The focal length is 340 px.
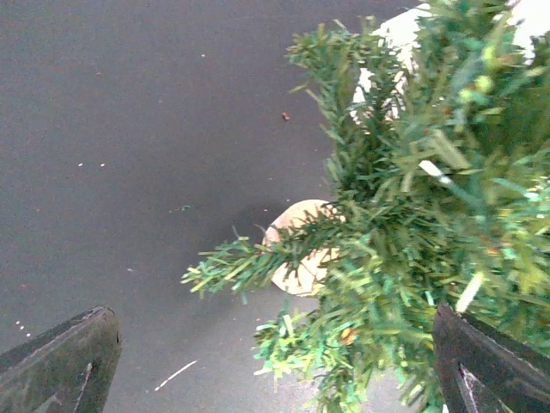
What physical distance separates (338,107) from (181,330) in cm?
25.0

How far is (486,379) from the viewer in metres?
0.07

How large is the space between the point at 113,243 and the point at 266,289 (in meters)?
0.16

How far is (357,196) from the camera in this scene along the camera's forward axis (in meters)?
0.21

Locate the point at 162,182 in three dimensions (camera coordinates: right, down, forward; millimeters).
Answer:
(-120, -28, 359)

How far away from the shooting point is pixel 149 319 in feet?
1.05

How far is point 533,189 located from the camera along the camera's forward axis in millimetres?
76

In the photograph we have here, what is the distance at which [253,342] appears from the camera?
33.9 cm

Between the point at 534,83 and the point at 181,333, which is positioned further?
the point at 181,333

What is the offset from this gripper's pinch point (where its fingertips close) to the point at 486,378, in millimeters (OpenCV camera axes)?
(44, 3, -25)

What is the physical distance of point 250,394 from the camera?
0.33 meters

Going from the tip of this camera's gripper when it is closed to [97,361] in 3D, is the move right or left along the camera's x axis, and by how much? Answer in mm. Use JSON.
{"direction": "left", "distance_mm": 45}

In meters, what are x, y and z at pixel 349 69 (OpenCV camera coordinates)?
(0.045, -0.086, 0.206)

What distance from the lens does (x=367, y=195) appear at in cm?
21.3

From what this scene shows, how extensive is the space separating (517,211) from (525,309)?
6.5cm

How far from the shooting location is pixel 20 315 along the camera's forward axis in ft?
0.96

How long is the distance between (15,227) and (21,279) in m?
0.05

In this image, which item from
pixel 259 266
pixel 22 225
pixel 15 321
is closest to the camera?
pixel 259 266

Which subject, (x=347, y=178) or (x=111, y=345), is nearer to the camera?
(x=111, y=345)

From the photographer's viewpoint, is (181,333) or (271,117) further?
(271,117)

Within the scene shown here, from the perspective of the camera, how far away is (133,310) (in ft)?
1.04

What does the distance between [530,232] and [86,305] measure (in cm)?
33.9

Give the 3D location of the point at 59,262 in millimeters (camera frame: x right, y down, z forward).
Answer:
(-201, 50, 311)

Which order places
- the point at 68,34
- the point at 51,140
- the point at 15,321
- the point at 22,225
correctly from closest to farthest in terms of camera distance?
the point at 15,321
the point at 22,225
the point at 51,140
the point at 68,34

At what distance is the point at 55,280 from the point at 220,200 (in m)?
0.17

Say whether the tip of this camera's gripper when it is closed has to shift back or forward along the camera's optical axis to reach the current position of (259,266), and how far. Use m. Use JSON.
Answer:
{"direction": "forward", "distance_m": 0.090}

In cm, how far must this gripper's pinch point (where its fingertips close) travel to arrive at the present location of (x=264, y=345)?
5.8
